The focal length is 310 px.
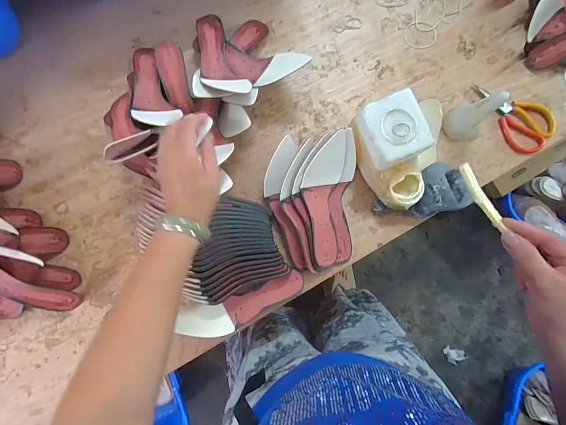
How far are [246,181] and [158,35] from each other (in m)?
0.385

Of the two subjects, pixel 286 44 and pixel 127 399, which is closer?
pixel 127 399

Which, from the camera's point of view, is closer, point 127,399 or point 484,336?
point 127,399

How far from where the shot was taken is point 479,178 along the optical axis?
67.3 centimetres

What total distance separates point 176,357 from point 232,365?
0.456 m

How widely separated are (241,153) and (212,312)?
32.9cm

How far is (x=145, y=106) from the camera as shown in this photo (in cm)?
59.7

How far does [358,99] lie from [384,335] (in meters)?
0.529

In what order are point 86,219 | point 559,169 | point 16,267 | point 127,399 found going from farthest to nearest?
point 559,169
point 86,219
point 16,267
point 127,399

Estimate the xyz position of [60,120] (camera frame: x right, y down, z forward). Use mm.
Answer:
(-467, -193, 650)

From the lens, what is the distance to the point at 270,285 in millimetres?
615

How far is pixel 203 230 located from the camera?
390 millimetres

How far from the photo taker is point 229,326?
0.609 meters

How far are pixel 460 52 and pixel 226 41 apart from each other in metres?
0.508

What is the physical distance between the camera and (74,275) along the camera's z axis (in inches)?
24.44

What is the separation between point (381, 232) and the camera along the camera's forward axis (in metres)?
0.647

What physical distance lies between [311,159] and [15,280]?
580 millimetres

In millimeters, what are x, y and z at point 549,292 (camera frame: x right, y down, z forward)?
(263, 79, 305)

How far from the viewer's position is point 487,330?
139.0cm

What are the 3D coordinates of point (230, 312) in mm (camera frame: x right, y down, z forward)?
(-104, 199, 613)

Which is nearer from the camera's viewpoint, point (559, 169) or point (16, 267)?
point (16, 267)

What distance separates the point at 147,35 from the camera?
686 mm

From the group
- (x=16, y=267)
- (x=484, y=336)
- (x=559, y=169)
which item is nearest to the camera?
(x=16, y=267)
